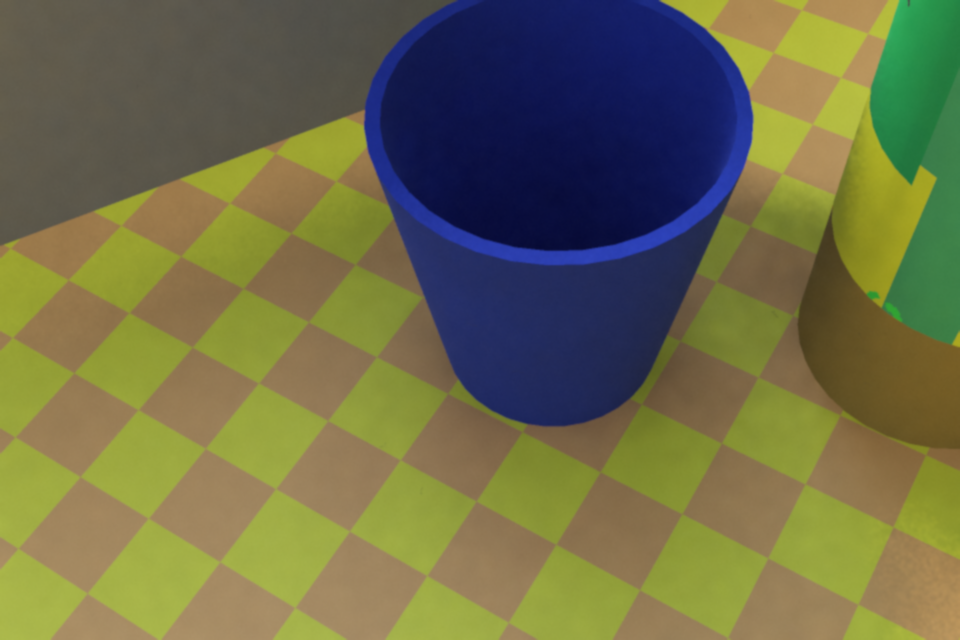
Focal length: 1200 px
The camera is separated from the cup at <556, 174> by 11.1 in.
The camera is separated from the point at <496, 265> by 8.3 in.
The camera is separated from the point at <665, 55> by 9.7 in.
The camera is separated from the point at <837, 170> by 12.4 in.
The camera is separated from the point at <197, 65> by 11.6 in.
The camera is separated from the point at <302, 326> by 11.6 in.
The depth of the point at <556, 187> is 11.2 in.
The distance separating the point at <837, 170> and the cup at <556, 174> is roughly 3.3 in.
